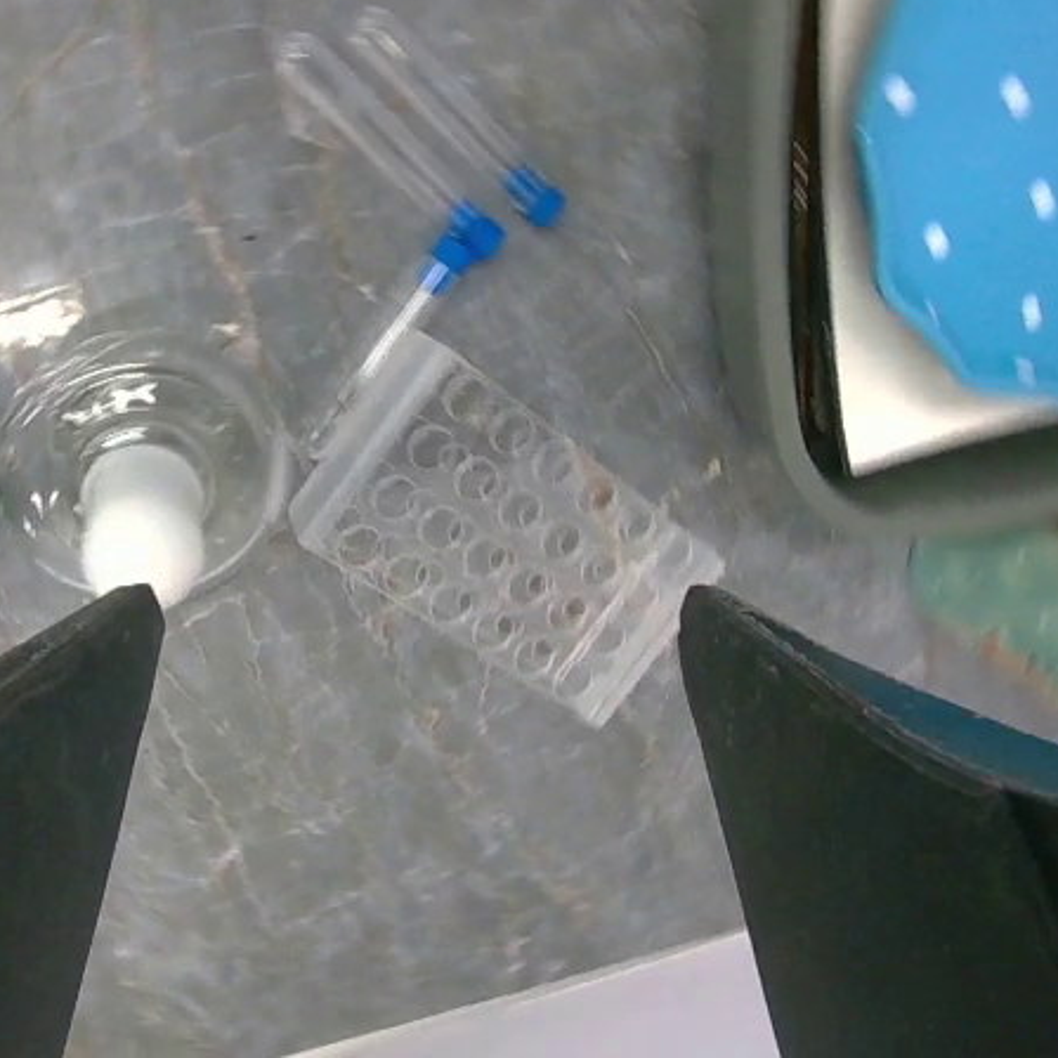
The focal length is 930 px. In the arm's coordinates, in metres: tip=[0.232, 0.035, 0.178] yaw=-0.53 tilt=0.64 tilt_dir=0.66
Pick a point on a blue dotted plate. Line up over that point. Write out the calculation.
Blue dotted plate: pixel (1023, 112)
Going straight down, the gripper lands at: (281, 421)
Offset right in the image ≈ 0.226 m
Offset up in the image ≈ 0.097 m
Image right, in the arm's axes = (cos(yaw), sin(yaw)) = (cos(-0.53), sin(-0.53)) = (0.863, -0.506)
Image up, in the arm's axes = (-sin(yaw), cos(yaw)) = (0.506, 0.863)
Move = offset right * image right + offset up * image up = 0.226 * (0.863, -0.506) + 0.097 * (0.506, 0.863) = (0.244, -0.031) m
New position = tip + move = (0.232, 0.035) + (0.244, -0.031) = (0.476, 0.004) m
Distance to move = sqrt(0.244^2 + (-0.031)^2) = 0.246 m
Already lined up (within 0.02 m)? 0.246 >= 0.02, so no
